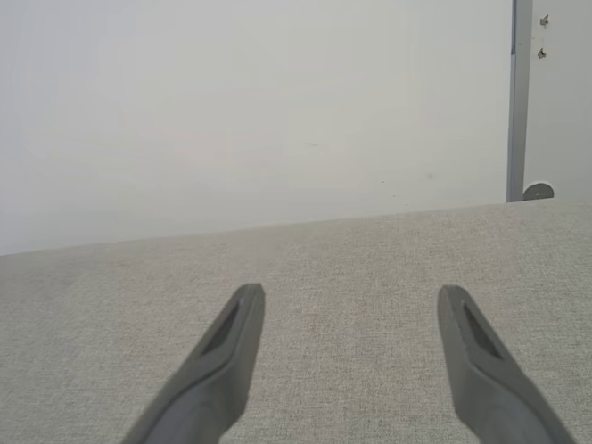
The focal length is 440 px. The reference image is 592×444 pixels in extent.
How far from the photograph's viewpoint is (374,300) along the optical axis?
297 millimetres

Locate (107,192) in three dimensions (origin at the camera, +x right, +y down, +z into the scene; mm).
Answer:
(-270, -43, 668)

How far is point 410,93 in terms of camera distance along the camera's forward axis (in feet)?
1.732

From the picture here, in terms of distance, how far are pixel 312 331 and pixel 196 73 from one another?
40.0cm

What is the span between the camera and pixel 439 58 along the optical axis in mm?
502

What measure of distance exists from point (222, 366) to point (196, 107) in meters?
0.542

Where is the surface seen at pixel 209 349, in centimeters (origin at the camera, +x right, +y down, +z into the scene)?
(-1.7, 2.5, 8.9)

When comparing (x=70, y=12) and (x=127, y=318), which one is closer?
(x=127, y=318)

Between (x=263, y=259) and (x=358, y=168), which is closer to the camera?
(x=263, y=259)

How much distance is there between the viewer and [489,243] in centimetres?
32.7

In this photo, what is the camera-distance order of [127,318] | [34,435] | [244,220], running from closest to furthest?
[34,435]
[127,318]
[244,220]

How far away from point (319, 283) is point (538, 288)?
15.0 centimetres

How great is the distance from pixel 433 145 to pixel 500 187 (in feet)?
0.363

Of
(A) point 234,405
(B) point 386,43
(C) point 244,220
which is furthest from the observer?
(C) point 244,220

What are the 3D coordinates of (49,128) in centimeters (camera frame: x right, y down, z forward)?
(-33.3, -12.6, 63.2)

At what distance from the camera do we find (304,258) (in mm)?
368

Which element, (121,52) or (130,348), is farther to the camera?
(121,52)

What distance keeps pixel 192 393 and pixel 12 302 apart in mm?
406

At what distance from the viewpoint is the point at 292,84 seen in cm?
55.0

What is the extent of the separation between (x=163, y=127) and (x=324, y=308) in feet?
1.329

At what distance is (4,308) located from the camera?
406 millimetres

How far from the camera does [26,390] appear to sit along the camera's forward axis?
0.993 ft

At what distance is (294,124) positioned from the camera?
57.4cm
